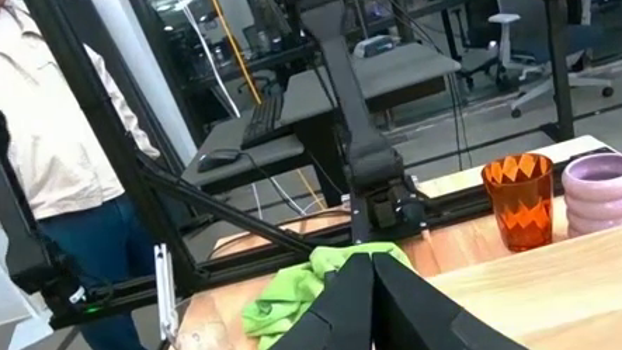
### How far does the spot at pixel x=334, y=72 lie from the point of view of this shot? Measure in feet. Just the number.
2.3

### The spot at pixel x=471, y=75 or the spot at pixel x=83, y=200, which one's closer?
spot at pixel x=83, y=200

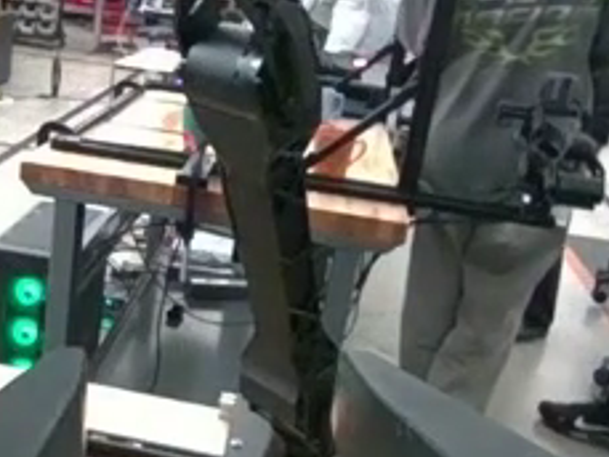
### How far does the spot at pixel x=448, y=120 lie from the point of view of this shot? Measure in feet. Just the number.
6.2

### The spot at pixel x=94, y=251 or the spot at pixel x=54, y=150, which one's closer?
spot at pixel x=54, y=150

